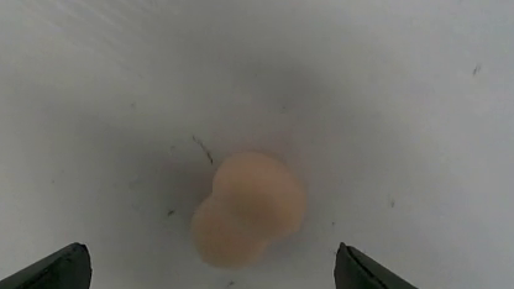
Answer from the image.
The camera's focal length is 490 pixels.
In the direction the gripper is pointing, how far off is the peach-tan egg-shaped sponge?
=> 38 mm
Operator check: the peach-tan egg-shaped sponge left or right of TCP?
=> Right
